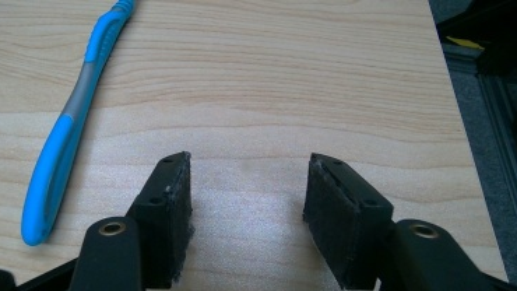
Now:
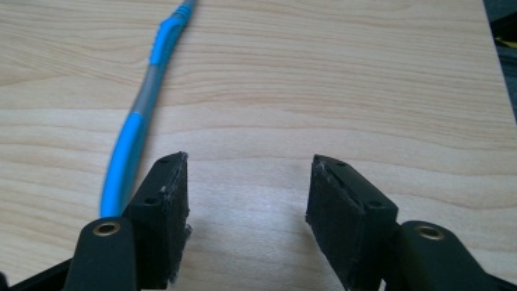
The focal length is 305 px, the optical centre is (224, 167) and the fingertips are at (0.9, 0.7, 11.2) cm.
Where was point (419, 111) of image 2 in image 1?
[369, 105]
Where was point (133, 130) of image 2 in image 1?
[62, 135]
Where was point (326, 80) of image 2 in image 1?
[276, 75]
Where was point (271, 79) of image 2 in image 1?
[220, 75]
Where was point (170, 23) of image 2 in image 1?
[109, 17]
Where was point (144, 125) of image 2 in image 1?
[76, 128]
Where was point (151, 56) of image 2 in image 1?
[86, 53]
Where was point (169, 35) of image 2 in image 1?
[107, 30]
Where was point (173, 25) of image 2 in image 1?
[112, 20]
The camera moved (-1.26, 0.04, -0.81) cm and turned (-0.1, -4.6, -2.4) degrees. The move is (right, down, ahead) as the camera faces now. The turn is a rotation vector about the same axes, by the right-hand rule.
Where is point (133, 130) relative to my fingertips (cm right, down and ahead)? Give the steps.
Same point in image 1: (62, 135)
Lens distortion: small
Without the rotation = (62, 135) rotated by (0.1, 4.6, 2.4) degrees = (94, 130)
Disparity in x = 94 - 133 = -39 px
Pixels from centre = 94 - 224 = -130 px
Depth = (focal length · move right - pixels from centre · move ahead) / disparity = (305 · (-1.26) - (-130) · (-0.81)) / (-39) = (-384.3 - 105.3) / (-39) = -489.6 / (-39) = 12.6 cm
Right of the camera = (x - centre x) · depth / focal length = (133 - 224) · 12.6 / 305 = -3.8 cm
Down from the camera = (y - centre y) · depth / focal length = (130 - 167) · 12.6 / 305 = -1.5 cm
Offset = (right, down, depth) - fingertips = (-3.8, -1.5, 12.6) - (0.9, 0.7, 11.2) = (-4.7, -2.2, 1.4) cm
Is that point where the fingertips would close? no
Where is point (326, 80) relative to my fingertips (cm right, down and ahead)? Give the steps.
Same point in image 1: (276, 75)
Lens distortion: small
Without the rotation = (276, 75) rotated by (0.1, 4.6, 2.4) degrees = (306, 76)
Disparity in x = 306 - 326 = -20 px
Pixels from centre = 306 - 224 = 82 px
Depth = (focal length · move right - pixels from centre · move ahead) / disparity = (305 · (-1.26) - 82 · (-0.81)) / (-20) = (-384.3 - (-66.42)) / (-20) = -317.88 / (-20) = 15.9 cm
Right of the camera = (x - centre x) · depth / focal length = (326 - 224) · 15.9 / 305 = 5.3 cm
Down from the camera = (y - centre y) · depth / focal length = (80 - 167) · 15.9 / 305 = -4.5 cm
Offset = (right, down, depth) - fingertips = (5.3, -4.5, 15.9) - (0.9, 0.7, 11.2) = (4.4, -5.2, 4.7) cm
Is that point where the fingertips would close? no
